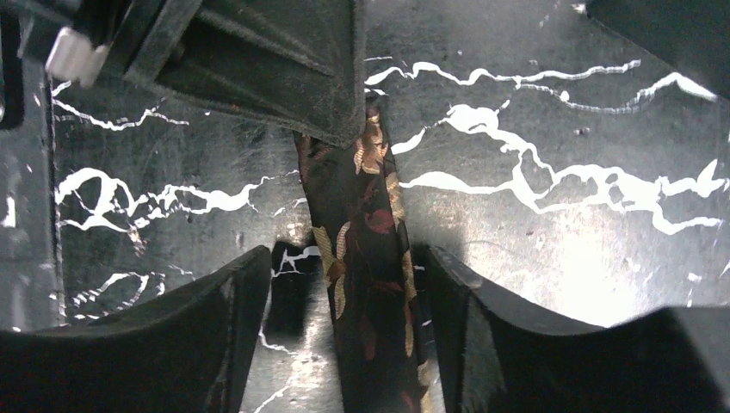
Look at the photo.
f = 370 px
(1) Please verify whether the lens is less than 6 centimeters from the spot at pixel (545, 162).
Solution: Nope
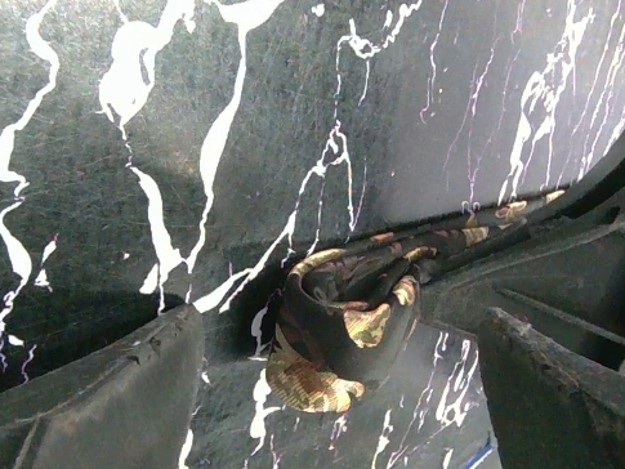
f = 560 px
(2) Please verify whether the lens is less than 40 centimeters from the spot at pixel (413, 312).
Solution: Yep
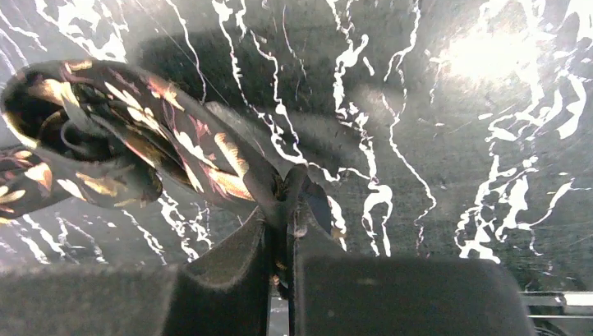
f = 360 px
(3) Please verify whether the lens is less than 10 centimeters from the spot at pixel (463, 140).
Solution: Nope
